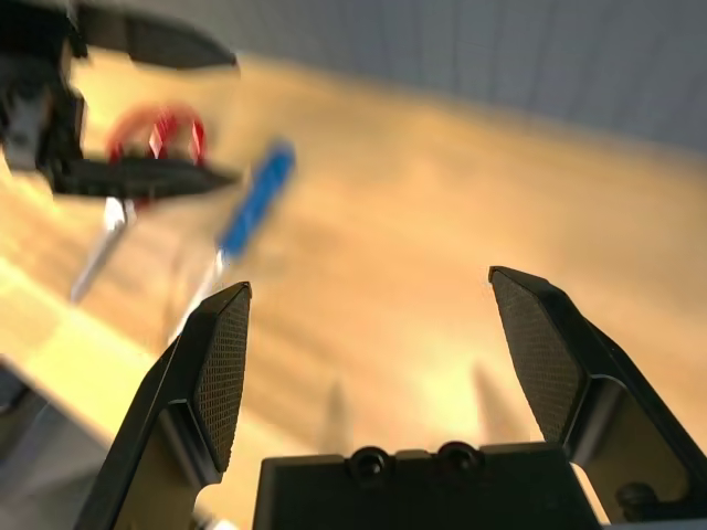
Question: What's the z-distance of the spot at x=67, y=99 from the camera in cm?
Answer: ~20.2 cm

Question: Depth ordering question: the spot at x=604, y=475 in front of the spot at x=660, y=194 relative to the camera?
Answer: Yes

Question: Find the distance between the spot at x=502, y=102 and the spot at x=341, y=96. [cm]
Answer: ~12.6 cm

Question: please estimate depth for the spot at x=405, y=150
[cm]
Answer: ~32.3 cm

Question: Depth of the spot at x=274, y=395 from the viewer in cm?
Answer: ~26.5 cm

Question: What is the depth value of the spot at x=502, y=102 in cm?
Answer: ~31.4 cm

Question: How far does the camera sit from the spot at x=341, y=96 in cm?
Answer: ~35.7 cm

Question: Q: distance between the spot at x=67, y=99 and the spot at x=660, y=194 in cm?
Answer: ~34.9 cm

